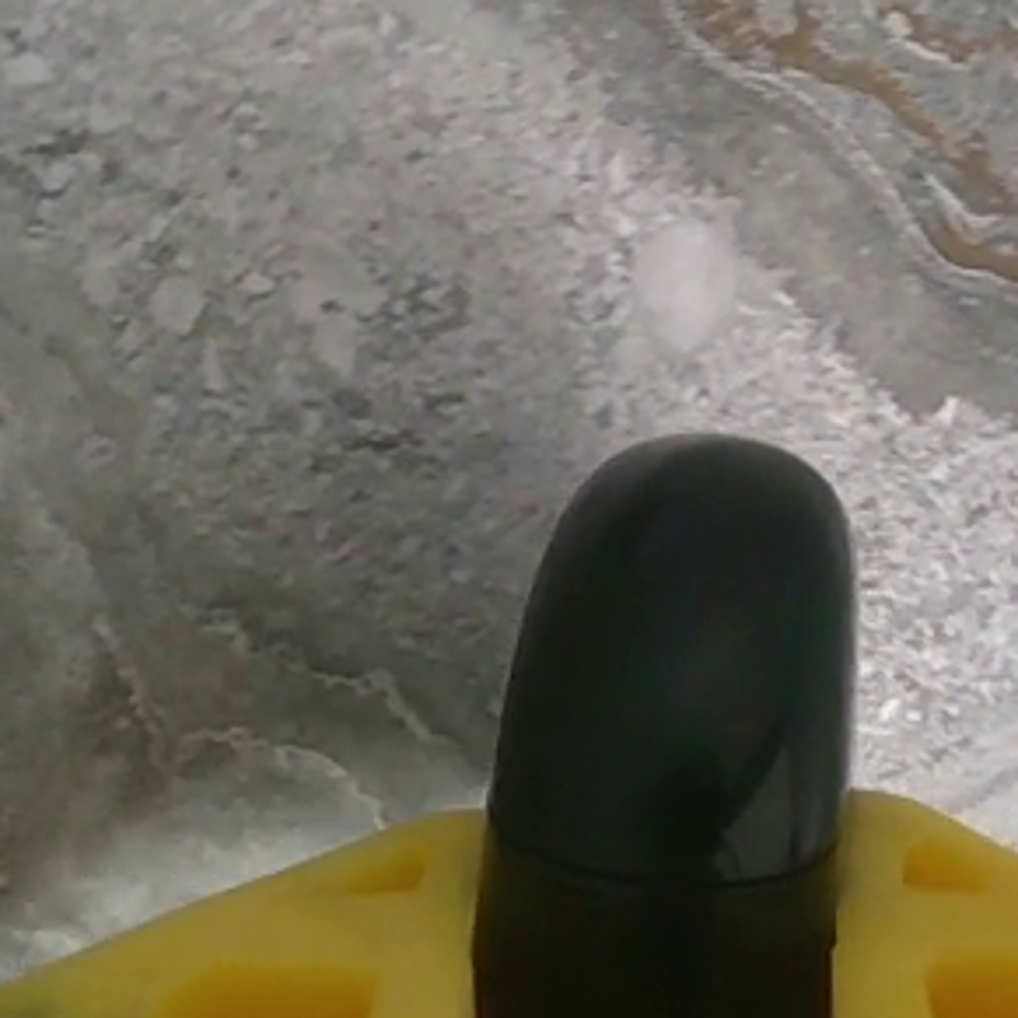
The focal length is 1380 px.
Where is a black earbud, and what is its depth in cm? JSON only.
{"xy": [655, 932], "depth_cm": 6.7}
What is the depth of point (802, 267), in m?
0.140
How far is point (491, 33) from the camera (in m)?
0.117
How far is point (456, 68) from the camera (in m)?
0.115
